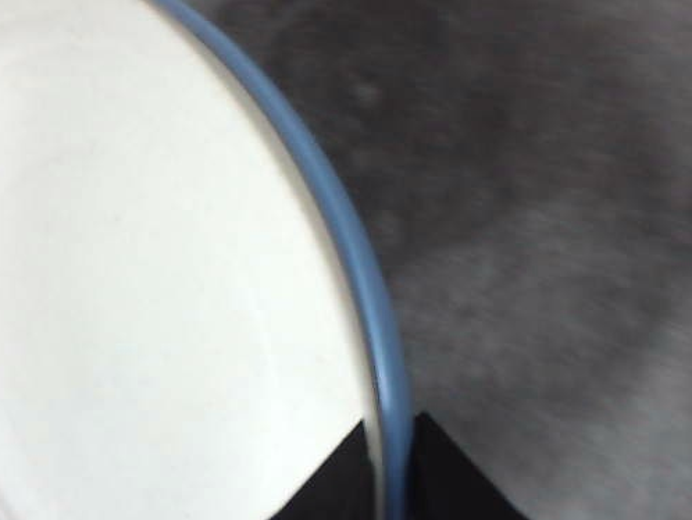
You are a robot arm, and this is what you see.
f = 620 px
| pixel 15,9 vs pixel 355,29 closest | Pixel 15,9. |
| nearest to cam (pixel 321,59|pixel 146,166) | Pixel 146,166. |
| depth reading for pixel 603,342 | 17.1 cm. |
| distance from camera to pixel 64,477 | 20.4 cm. |
